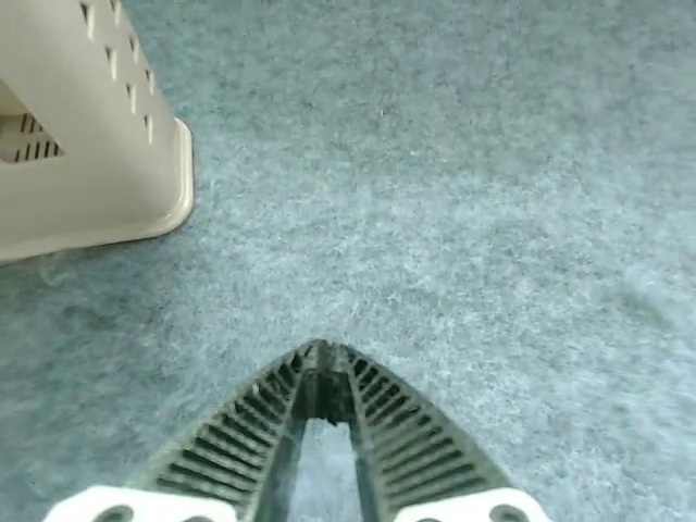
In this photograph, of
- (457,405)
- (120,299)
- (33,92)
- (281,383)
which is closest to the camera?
(281,383)

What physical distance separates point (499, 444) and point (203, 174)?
179 mm

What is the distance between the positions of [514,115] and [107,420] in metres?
0.231

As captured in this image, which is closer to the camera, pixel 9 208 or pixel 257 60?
pixel 9 208

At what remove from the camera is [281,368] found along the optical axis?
0.114 meters

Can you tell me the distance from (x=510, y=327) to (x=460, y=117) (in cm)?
11.5

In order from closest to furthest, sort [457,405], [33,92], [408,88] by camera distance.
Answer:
[33,92], [457,405], [408,88]

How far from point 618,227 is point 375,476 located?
0.185 meters

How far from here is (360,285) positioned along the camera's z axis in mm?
209

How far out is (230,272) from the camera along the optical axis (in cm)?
21.4

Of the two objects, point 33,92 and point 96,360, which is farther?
point 96,360

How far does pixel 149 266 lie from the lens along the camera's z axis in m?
0.217

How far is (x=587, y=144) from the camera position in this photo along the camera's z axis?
244 millimetres

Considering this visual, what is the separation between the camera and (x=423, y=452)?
88mm

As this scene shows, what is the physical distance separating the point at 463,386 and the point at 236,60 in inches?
8.51

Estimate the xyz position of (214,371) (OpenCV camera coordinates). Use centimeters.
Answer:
(-5.7, 4.3, 19.3)

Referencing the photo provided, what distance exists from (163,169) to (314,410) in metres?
0.144

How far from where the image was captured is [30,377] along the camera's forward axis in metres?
0.194

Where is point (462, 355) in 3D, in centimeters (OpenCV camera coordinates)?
(4.1, 3.7, 19.5)

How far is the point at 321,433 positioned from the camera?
0.597 feet

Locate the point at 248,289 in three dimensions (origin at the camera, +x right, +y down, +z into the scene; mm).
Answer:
(-48, 12, 209)

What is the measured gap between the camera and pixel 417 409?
0.328 ft
